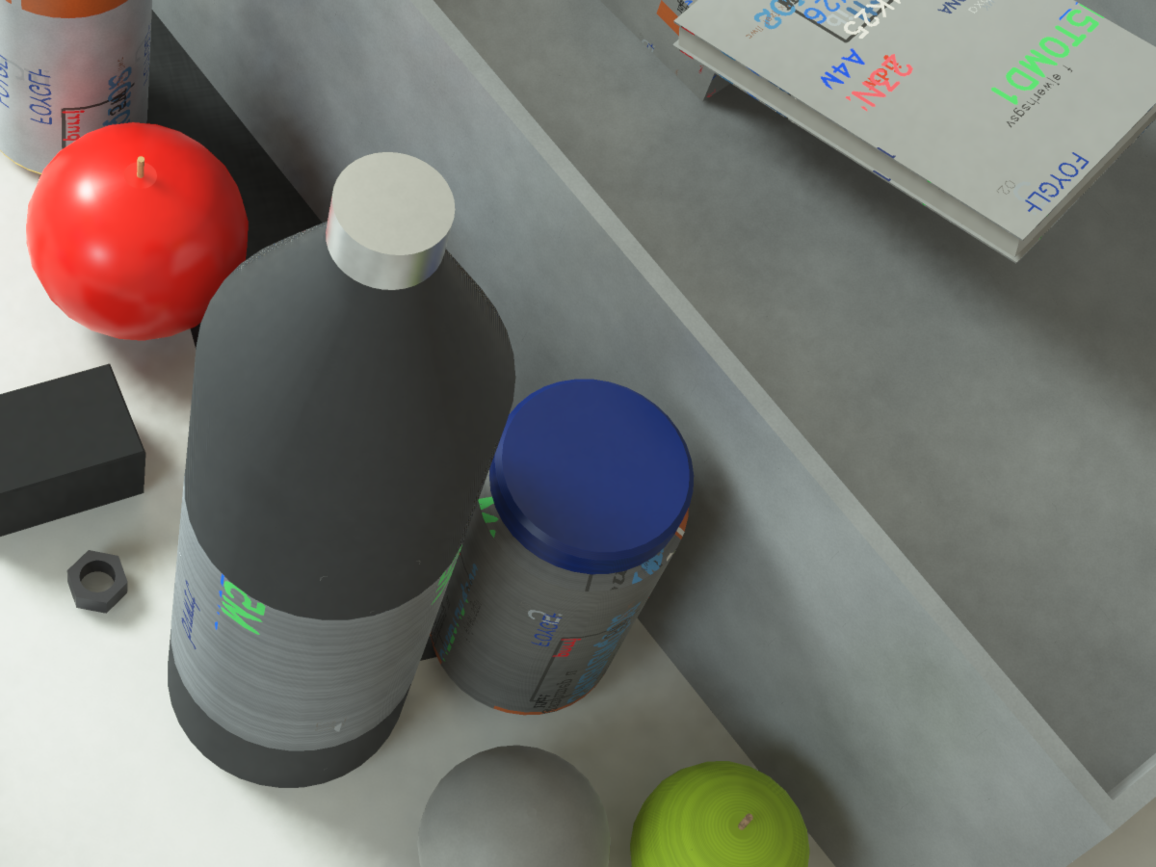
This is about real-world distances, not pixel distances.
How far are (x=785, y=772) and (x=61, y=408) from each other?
0.979ft

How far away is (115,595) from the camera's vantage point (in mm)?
777

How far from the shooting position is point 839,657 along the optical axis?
2.344ft

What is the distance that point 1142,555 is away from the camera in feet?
2.896

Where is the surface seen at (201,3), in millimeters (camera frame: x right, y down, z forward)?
(-154, -176, 870)

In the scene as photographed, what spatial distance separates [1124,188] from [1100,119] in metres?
0.116

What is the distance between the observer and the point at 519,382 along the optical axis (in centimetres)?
80.7

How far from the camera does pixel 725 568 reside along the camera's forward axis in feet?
2.454

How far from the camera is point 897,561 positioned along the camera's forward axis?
664 millimetres

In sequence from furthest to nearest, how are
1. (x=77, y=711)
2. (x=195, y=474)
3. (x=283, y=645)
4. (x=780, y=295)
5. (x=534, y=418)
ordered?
1. (x=780, y=295)
2. (x=77, y=711)
3. (x=534, y=418)
4. (x=283, y=645)
5. (x=195, y=474)

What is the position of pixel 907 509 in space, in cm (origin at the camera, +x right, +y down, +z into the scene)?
(13.5, 3.1, 87.0)

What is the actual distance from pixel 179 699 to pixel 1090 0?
0.563 m

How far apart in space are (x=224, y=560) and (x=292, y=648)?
4.4 cm

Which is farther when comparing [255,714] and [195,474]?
[255,714]

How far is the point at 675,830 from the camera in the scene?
28.85 inches

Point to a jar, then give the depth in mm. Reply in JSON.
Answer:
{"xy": [563, 545], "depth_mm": 676}

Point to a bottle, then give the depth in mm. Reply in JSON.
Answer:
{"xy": [330, 478], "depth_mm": 559}

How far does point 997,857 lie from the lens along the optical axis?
2.284ft

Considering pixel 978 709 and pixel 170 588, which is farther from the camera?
pixel 170 588
